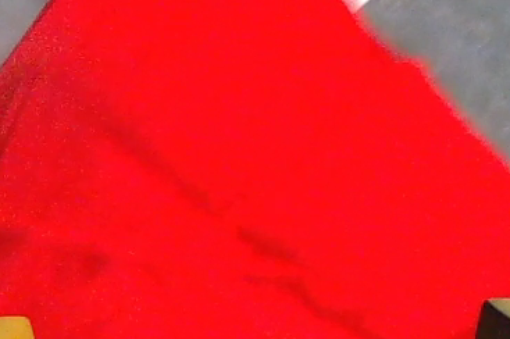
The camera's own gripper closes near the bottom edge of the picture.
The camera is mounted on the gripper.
- left shift needed to align gripper with the red cloth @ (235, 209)? Return JSON.
- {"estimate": true}
- Distance the end effector must still advance to come level with the red cloth in cm? Return JSON.
- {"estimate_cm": 19.7}
